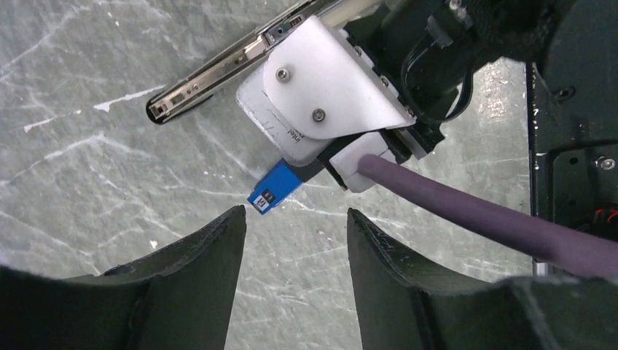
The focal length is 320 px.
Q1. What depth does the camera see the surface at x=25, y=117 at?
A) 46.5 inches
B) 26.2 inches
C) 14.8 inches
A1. C

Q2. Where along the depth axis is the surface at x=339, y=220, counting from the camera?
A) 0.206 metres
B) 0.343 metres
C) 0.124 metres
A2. B

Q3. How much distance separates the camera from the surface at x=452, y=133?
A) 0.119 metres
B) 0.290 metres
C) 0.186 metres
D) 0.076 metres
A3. B

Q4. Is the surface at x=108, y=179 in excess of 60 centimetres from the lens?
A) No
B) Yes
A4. A

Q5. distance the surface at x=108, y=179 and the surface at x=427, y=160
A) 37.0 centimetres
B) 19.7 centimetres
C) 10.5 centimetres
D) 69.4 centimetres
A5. A

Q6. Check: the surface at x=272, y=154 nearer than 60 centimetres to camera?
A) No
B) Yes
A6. B

